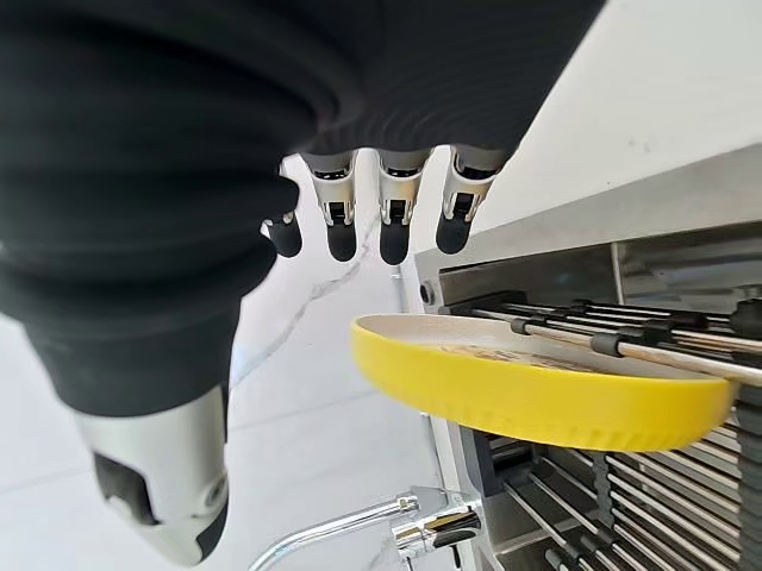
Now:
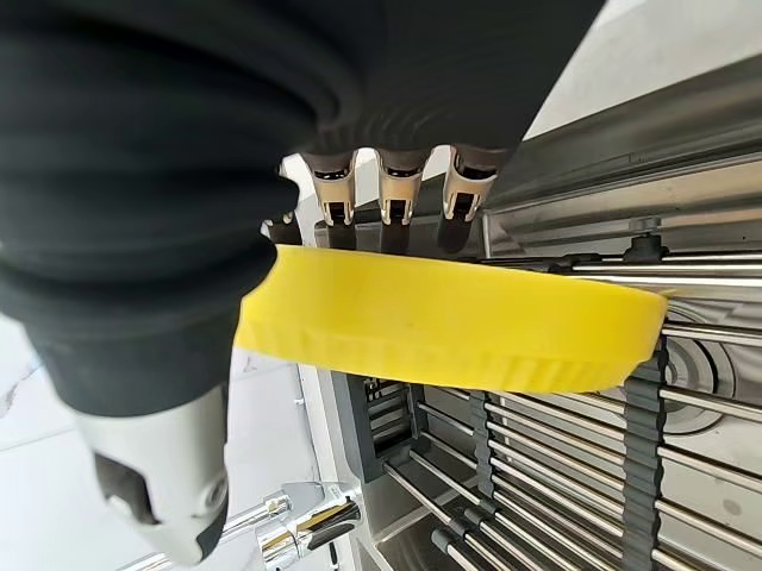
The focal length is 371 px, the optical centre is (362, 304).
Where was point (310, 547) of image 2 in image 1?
[435, 545]
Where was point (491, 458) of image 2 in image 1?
[610, 491]
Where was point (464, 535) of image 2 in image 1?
[578, 559]
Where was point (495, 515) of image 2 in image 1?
[613, 546]
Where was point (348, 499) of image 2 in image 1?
[469, 508]
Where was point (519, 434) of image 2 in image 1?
[638, 472]
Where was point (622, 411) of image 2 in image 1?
[736, 461]
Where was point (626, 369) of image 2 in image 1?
[703, 429]
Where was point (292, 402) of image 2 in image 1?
[419, 414]
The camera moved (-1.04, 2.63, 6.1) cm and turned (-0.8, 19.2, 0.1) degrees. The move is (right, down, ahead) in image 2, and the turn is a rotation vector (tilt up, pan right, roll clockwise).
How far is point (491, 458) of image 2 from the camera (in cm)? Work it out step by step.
Match in image 1: (610, 491)
Lens distortion: small
With the camera's turn undone = (610, 491) rotated by (0.8, -19.2, -0.1) degrees = (458, 459)
Disparity in x = 458 - 491 = -33 px
Pixels from centre = 458 - 362 = 96 px
Depth = (focal length · move right - pixels from centre · move ahead) / disparity = (371 · (-1.04) - 96 · 6.1) / (-33) = (-385.84 - 585.6) / (-33) = -971.44 / (-33) = 29.4 cm
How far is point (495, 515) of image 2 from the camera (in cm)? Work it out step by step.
Match in image 1: (613, 546)
Lens distortion: small
With the camera's turn undone = (613, 546) rotated by (0.8, -19.2, -0.1) degrees = (460, 505)
Disparity in x = 460 - 495 = -35 px
Pixels from centre = 460 - 362 = 98 px
Depth = (focal length · move right - pixels from centre · move ahead) / disparity = (371 · (-1.04) - 98 · 6.1) / (-35) = (-385.84 - 597.8) / (-35) = -983.64 / (-35) = 28.1 cm
